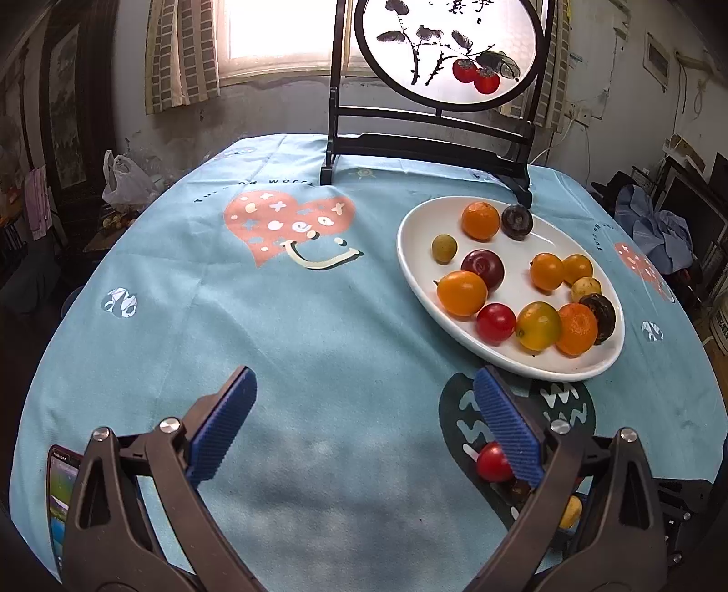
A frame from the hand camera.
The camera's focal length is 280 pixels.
the surface at (381, 222) observed depth = 12 inches.
the surface at (244, 351) to the surface at (512, 421) depth separation = 4 inches.
lens-to-surface at (408, 276) distance = 8 inches.
the surface at (476, 127) observed depth = 15 inches.
direct distance the surface at (244, 351)–the surface at (303, 66) = 42 inches.
the surface at (303, 66) observed depth = 31 inches.
distance camera to the surface at (329, 252) = 11 inches.
